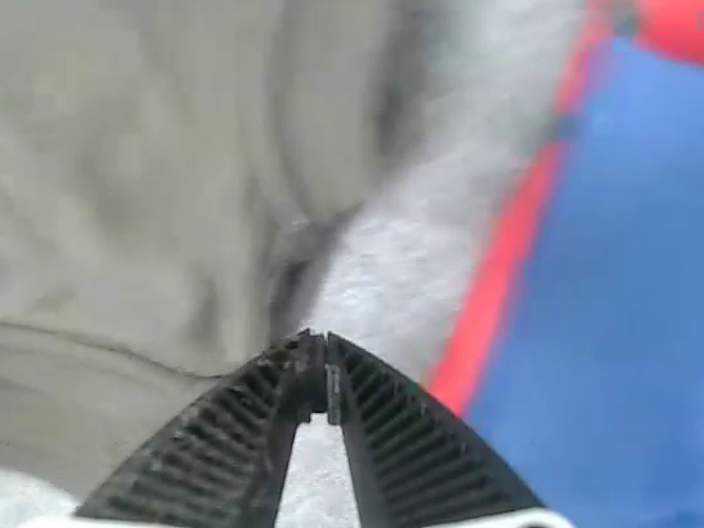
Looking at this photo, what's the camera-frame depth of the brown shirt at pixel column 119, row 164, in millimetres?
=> The camera is 153mm from the brown shirt at pixel column 119, row 164.
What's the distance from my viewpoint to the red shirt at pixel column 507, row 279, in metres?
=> 0.14m.
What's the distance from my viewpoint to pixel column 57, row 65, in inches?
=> The depth is 6in.
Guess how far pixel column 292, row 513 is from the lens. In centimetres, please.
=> Depth: 21cm.
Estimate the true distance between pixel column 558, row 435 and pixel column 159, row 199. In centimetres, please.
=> Around 12cm.
